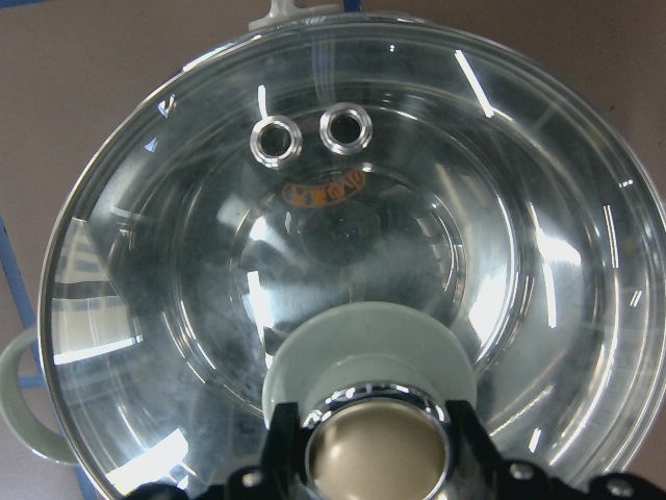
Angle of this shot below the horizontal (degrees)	73
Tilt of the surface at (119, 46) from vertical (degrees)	90
